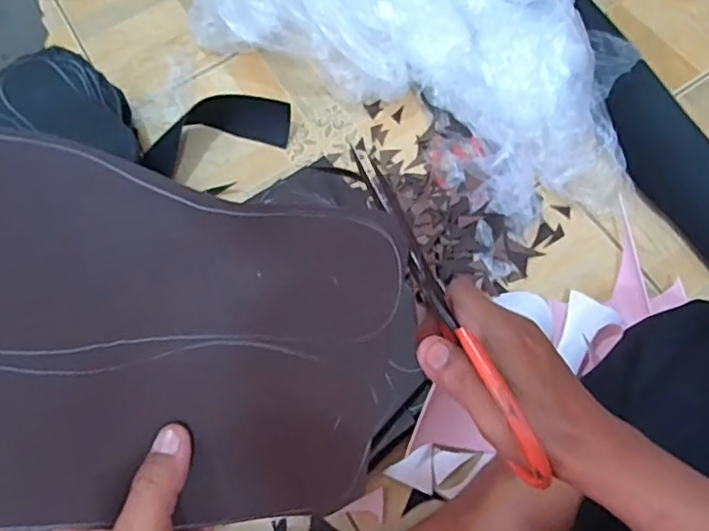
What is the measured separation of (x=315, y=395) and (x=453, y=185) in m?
0.414

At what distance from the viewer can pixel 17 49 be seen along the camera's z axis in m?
0.864

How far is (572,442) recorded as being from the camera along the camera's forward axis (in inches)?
12.60

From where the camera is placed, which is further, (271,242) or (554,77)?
(554,77)

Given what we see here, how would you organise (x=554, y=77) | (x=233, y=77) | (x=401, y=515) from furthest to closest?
(x=233, y=77), (x=554, y=77), (x=401, y=515)

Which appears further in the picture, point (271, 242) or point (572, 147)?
point (572, 147)

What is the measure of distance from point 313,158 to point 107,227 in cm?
46.6

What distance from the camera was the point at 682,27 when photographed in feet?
2.455

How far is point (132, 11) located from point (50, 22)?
12.1 centimetres

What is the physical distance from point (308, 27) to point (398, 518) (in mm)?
561

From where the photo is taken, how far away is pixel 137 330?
1.048ft

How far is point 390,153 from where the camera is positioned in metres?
0.740

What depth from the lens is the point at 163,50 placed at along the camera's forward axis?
2.726 ft

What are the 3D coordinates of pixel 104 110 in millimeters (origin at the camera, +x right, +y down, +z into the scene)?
(-290, -182, 710)

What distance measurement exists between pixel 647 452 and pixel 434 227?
0.389 meters

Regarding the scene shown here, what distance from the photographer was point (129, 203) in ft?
1.017

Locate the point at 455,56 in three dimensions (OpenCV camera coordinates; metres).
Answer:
(0.116, -0.240, 0.669)

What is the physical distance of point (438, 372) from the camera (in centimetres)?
31.5

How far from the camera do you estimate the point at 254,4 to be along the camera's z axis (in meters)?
0.717

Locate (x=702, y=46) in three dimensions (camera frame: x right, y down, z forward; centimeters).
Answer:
(45.0, -28.4, 73.3)

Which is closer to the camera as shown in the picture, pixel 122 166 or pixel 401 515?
pixel 122 166

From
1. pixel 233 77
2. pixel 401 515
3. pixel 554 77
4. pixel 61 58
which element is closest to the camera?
pixel 401 515

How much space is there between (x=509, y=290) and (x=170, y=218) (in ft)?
1.390
